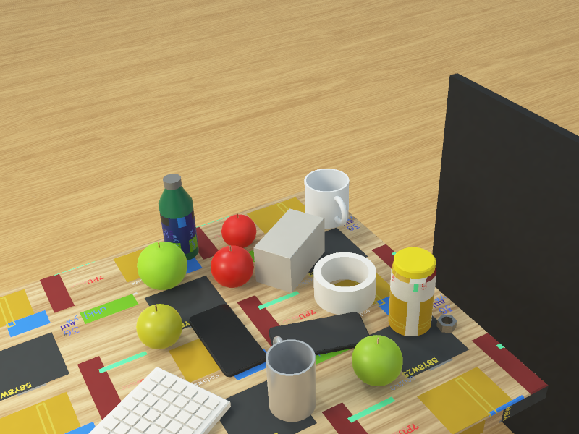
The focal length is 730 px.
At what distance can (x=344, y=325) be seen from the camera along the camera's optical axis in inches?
44.00

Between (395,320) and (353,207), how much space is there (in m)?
1.411

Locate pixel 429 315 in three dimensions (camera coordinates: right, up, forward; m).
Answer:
(0.208, -0.147, 1.088)

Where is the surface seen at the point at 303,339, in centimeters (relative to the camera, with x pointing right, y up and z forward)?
(2.1, -18.4, 109.5)

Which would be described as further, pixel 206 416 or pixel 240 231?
pixel 240 231

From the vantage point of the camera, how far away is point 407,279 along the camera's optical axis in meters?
1.041

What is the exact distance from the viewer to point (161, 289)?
1.192 metres

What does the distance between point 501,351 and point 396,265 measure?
0.205 metres

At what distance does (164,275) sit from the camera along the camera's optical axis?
46.01 inches

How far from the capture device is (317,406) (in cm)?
100.0

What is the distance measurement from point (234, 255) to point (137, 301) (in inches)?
6.94

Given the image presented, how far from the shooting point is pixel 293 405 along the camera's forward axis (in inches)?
37.84

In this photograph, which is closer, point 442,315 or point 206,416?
point 206,416

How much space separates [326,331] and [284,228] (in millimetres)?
202

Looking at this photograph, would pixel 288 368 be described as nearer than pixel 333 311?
Yes

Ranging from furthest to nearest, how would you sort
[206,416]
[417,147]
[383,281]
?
[417,147] > [383,281] > [206,416]

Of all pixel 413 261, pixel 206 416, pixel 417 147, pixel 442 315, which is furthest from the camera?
pixel 417 147

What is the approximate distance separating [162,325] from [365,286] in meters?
0.313

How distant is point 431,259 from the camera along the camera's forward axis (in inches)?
41.38

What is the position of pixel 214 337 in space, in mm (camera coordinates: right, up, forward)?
(-113, -182, 1105)

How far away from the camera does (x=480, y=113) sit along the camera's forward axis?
1460 millimetres

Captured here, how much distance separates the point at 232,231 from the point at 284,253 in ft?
0.454

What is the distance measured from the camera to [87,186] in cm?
266.1
